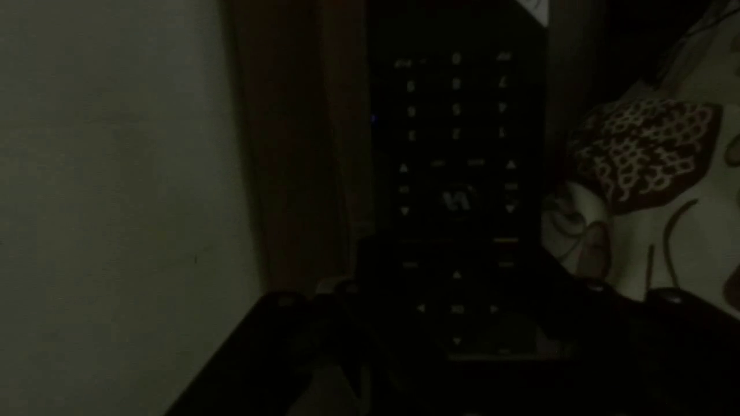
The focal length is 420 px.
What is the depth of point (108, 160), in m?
0.228
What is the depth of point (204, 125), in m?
0.279
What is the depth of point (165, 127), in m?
0.255
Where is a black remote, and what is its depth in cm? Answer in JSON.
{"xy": [458, 49], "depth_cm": 13.6}
